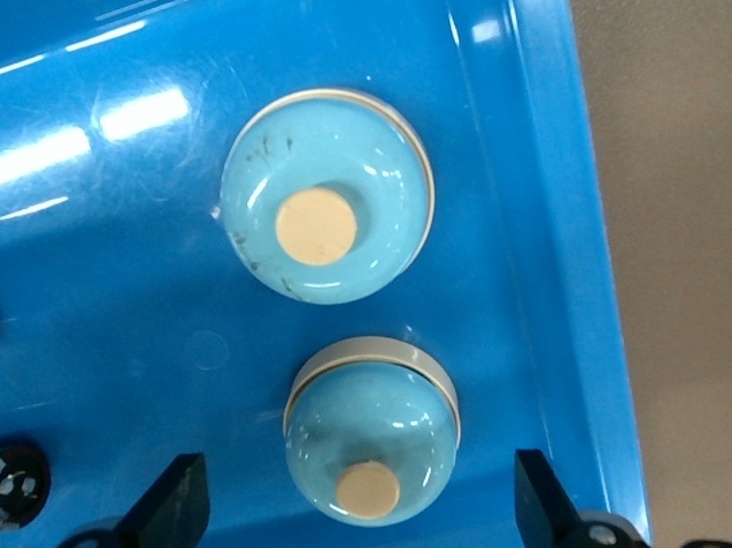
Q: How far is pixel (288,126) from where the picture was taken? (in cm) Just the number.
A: 13.5
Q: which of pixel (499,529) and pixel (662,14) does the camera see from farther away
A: pixel (499,529)
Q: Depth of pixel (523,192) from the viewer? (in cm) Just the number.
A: 15.1
